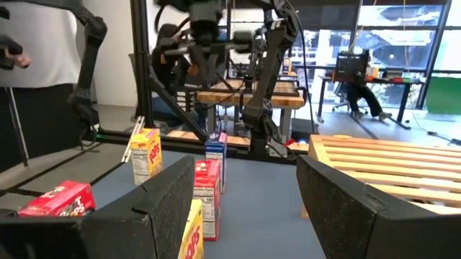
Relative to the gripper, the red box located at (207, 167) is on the left.
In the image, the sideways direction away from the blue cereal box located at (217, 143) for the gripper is right.
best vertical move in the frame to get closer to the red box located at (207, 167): down
